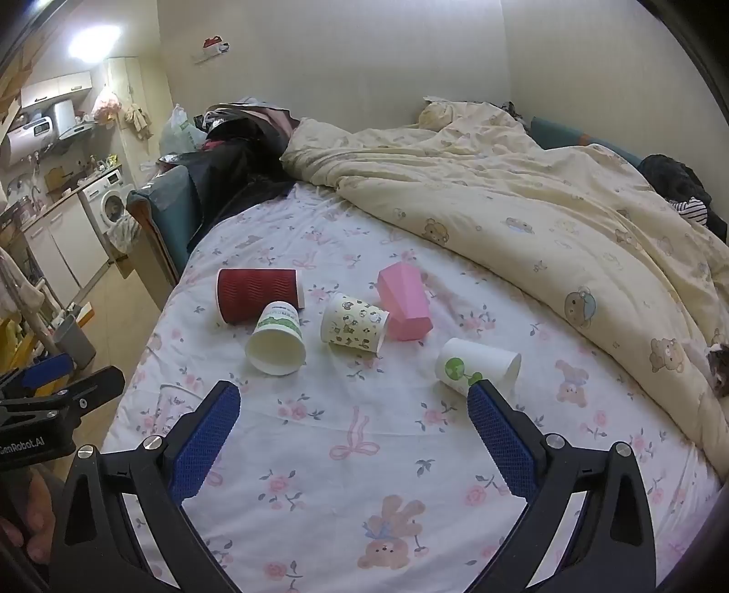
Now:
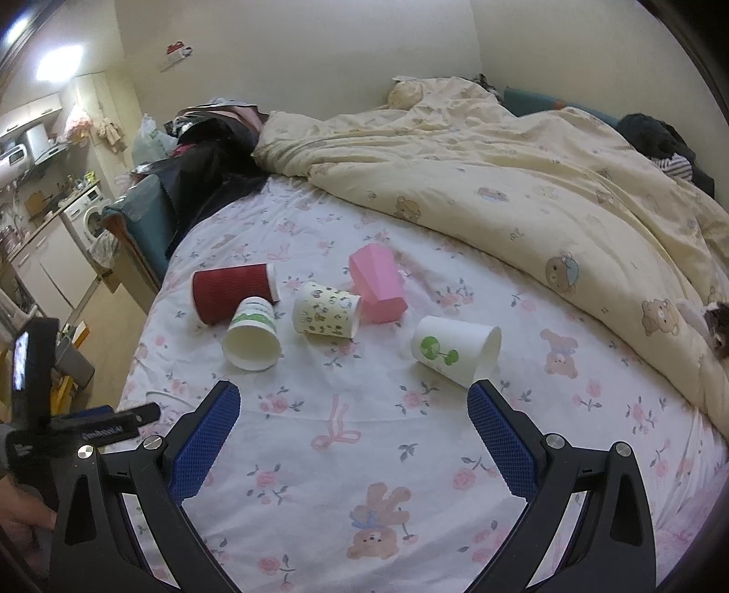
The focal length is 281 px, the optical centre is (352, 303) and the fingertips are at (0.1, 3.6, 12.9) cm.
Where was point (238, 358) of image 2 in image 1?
[260, 361]
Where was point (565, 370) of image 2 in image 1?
[575, 399]
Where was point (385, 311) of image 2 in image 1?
[412, 329]
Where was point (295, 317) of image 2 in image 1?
[324, 327]
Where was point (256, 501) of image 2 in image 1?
[266, 506]
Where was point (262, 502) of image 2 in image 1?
[273, 507]
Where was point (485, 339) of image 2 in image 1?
[508, 364]
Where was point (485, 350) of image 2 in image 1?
[507, 375]
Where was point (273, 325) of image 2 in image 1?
[299, 332]
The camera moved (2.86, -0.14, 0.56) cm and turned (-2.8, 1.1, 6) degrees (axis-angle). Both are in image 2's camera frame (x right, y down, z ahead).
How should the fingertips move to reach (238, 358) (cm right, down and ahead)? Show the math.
Match in image 1: (260, 361)
Lens distortion: too large to triangulate
Depth by eye ~ 32.1 cm
Right of the camera ~ -14.1 cm
Down from the camera ~ 6.7 cm
Offset = (right, down, depth) - fingertips = (-14.1, 6.7, 32.1) - (0.1, 3.6, 12.9) = (-14.2, 3.1, 19.2) cm
Between the fingers? no
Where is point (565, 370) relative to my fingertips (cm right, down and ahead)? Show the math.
Match in image 1: (575, 399)
Lens distortion: too large to triangulate
Depth by eye ~ 24.0 cm
Right of the camera ~ 23.6 cm
Down from the camera ~ 7.5 cm
Offset = (right, down, depth) - fingertips = (23.6, 7.5, 24.0) - (0.1, 3.6, 12.9) = (23.5, 3.9, 11.1) cm
Between the fingers? no
